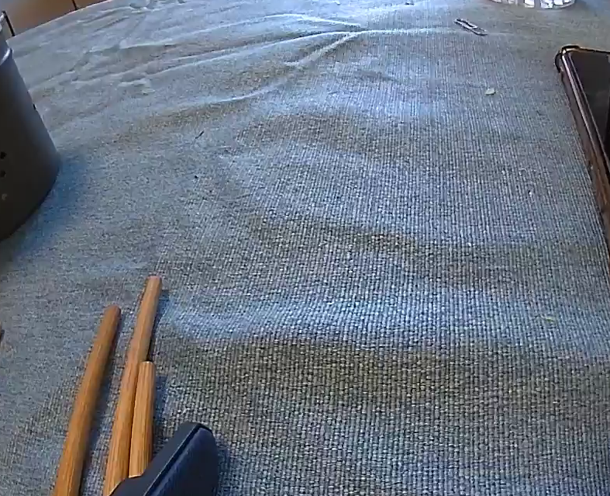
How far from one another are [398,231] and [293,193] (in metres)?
0.044

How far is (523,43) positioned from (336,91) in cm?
11.5

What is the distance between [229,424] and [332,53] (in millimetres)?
204

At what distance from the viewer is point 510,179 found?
6.33 inches

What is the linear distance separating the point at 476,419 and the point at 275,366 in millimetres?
55

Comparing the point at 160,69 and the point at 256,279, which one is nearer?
the point at 256,279

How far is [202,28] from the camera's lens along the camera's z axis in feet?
1.045

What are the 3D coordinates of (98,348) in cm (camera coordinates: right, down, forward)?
(-6.8, 3.0, 14.2)

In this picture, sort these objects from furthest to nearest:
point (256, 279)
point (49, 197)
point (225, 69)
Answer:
point (225, 69) → point (49, 197) → point (256, 279)

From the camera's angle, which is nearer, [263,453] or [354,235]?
[263,453]

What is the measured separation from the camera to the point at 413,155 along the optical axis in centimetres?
17.8

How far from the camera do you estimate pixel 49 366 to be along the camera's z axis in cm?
14.5

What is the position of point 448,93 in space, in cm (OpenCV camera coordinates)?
(6.3, -7.2, 20.4)

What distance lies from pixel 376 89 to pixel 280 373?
5.73 inches

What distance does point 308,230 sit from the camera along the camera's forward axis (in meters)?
0.161

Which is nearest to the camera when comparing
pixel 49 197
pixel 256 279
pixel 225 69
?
pixel 256 279

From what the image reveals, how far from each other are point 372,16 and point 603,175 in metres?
0.196

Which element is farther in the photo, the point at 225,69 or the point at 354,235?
the point at 225,69

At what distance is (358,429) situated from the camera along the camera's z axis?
0.112m

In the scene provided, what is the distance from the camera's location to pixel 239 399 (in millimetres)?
124

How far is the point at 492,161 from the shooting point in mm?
169

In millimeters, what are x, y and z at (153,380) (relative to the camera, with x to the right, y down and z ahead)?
(-45, 37, 130)

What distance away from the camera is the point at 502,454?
0.099m
